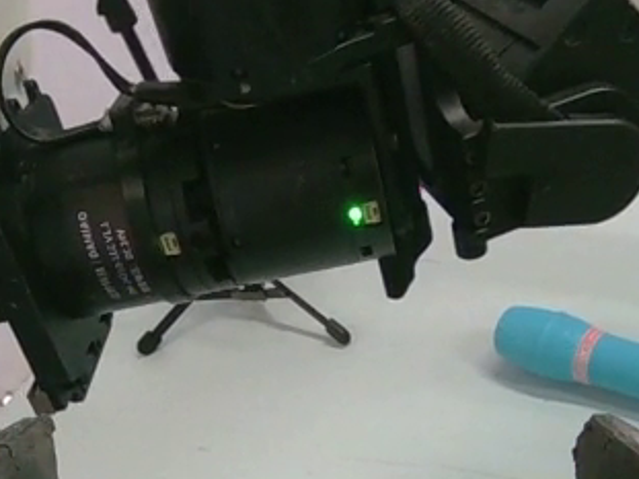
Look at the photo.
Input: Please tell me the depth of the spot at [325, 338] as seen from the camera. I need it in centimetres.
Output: 71 cm or so.
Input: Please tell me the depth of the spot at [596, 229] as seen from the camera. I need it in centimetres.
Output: 70 cm or so.
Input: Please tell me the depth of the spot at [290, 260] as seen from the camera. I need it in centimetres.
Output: 26 cm or so.
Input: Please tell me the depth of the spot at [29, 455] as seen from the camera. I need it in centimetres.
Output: 13 cm or so.
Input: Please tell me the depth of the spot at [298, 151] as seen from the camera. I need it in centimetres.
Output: 25 cm or so.
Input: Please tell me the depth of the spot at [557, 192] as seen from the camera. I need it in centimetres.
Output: 25 cm or so.
